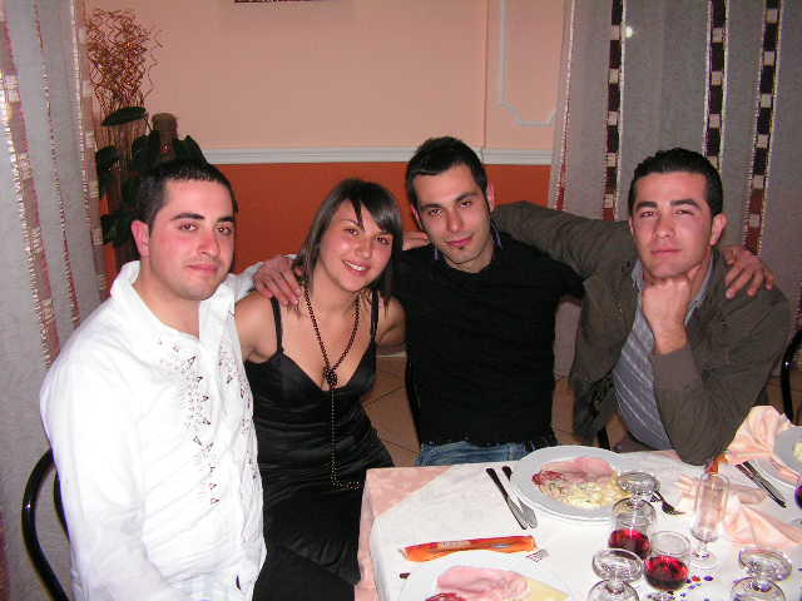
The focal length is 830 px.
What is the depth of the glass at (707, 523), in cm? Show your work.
Endpoints: (715, 470), (698, 567)
True span ≈ 15.5 cm
Span in the image = sqrt((715 - 698)^2 + (567 - 470)^2) = 98 px
Distance = focal length * true span / span in the image = 830 * 15.5 / 98 = 131.3 cm
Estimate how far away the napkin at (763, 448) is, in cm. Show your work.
Endpoints: (726, 450), (801, 475)
True span ≈ 15.2 cm
Span in the image = sqrt((801 - 726)^2 + (475 - 450)^2) = 79 px
Distance = focal length * true span / span in the image = 830 * 15.2 / 79 = 159.7 cm
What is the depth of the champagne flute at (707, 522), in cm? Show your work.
Endpoints: (716, 470), (697, 567)
True span ≈ 15.7 cm
Span in the image = sqrt((716 - 697)^2 + (567 - 470)^2) = 99 px
Distance = focal length * true span / span in the image = 830 * 15.7 / 99 = 131.6 cm
